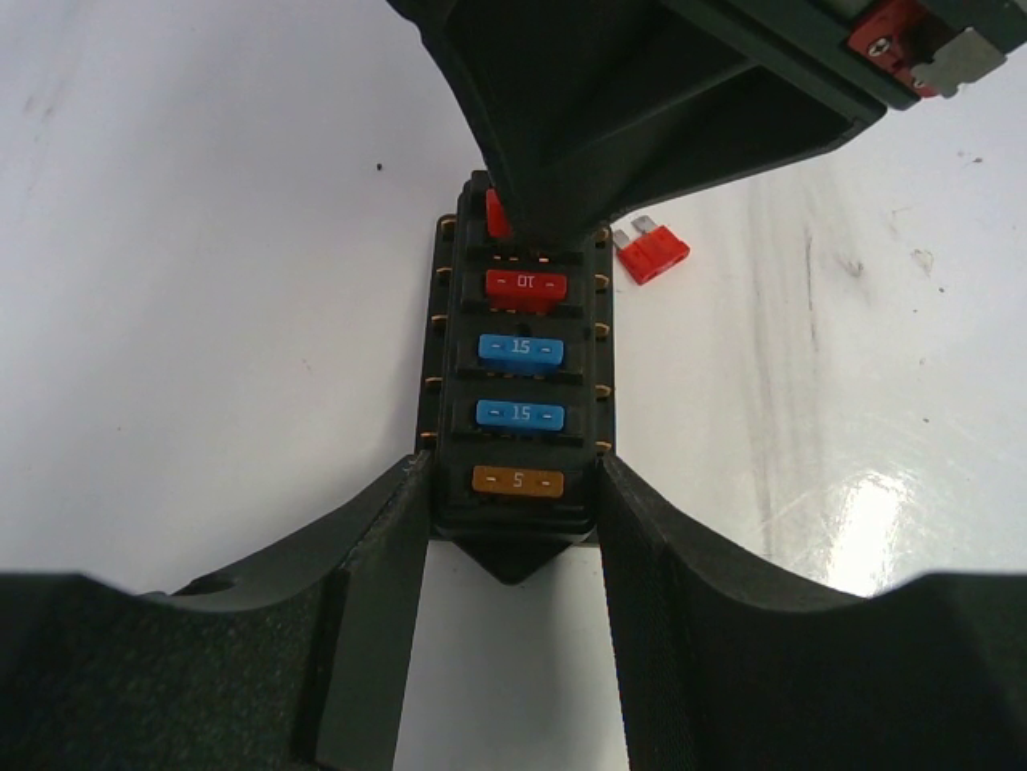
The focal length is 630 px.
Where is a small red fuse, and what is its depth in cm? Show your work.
Position in the image: (658, 249)
Endpoints: (623, 261), (671, 232)
Apparent span = √((671 − 623)² + (261 − 232)²) = 56 px
True span ≈ 1.7 cm
Distance = focal length × true span / apparent span = 630 × 1.7 / 56 = 19.1 cm
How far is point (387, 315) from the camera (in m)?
0.187
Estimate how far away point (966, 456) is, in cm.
17.7
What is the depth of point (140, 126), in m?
0.206
